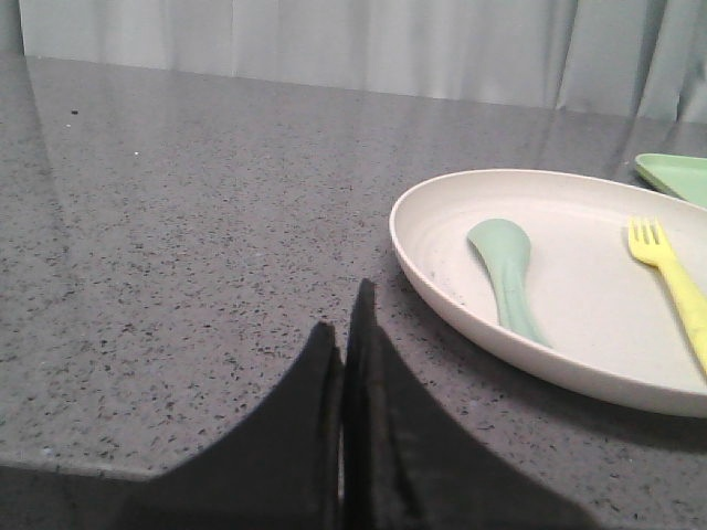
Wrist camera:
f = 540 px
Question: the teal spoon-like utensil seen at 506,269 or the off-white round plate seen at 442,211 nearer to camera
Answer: teal spoon-like utensil

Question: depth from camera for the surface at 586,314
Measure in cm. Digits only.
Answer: 27.8

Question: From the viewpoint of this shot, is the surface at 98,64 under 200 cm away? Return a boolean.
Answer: True

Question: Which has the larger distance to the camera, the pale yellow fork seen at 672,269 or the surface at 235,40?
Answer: surface at 235,40

